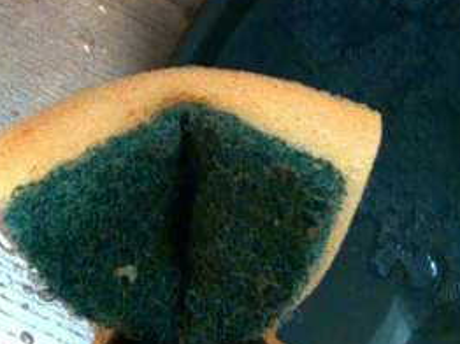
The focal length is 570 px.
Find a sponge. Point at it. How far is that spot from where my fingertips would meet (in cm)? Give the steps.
Where the fingertips would meet: pixel (177, 326), depth ~ 9.5 cm
Sponge: pixel (181, 181), depth ~ 7.8 cm
Ahead = object depth - fingertip depth = 7.8 - 9.5 = -1.7 cm
Right of the fingertips ~ 0.1 cm
Down from the fingertips ~ -2.6 cm
Distance = sqrt(ahead**2 + right**2 + down**2) = sqrt((-1.7)**2 + 0.1**2 + (-2.6)**2) = 3.1 cm
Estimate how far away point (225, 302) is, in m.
0.07
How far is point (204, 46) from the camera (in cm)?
19.8
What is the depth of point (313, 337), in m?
0.22
